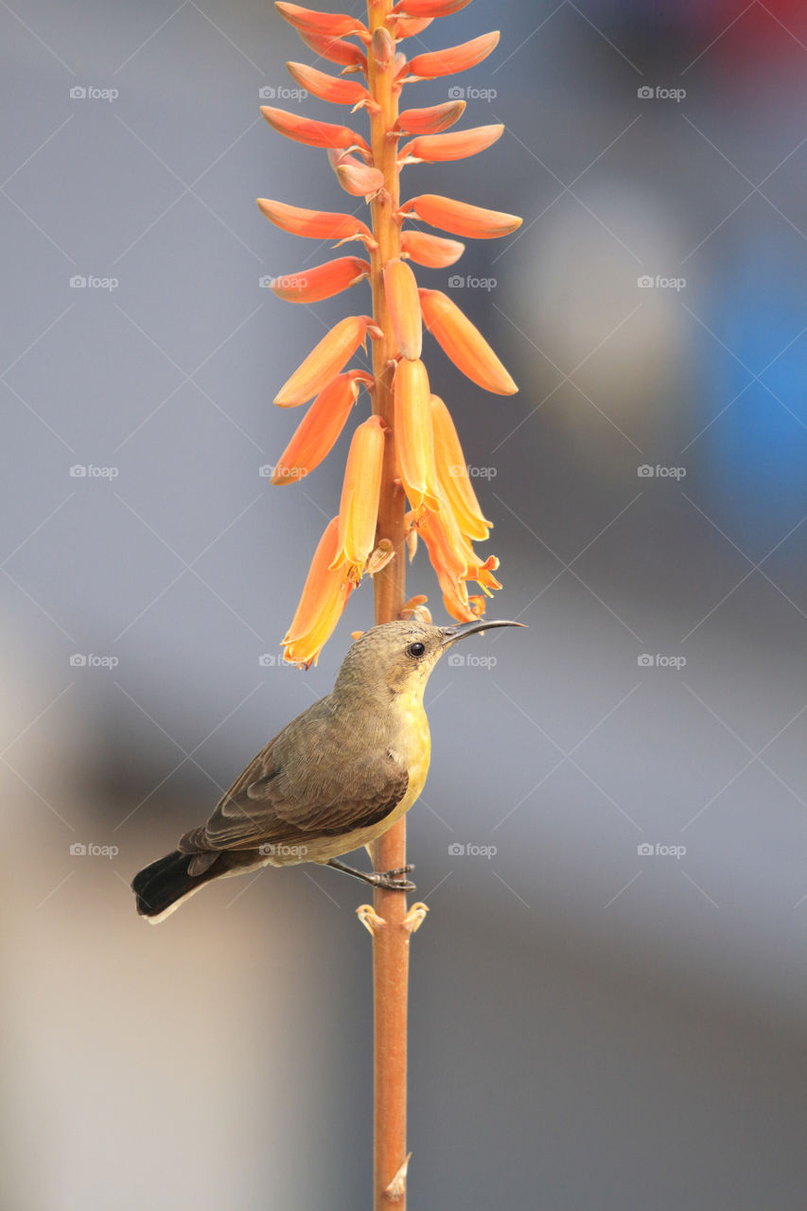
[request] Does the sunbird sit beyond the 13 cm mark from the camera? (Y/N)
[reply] Y.
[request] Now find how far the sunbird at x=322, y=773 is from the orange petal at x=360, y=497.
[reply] 5.6 cm.
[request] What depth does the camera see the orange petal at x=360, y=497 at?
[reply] 28.9 cm.
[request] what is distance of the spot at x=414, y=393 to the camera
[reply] 28.5 cm.
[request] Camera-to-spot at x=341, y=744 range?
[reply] 29.8 cm.
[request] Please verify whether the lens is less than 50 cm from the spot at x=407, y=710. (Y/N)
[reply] Y.
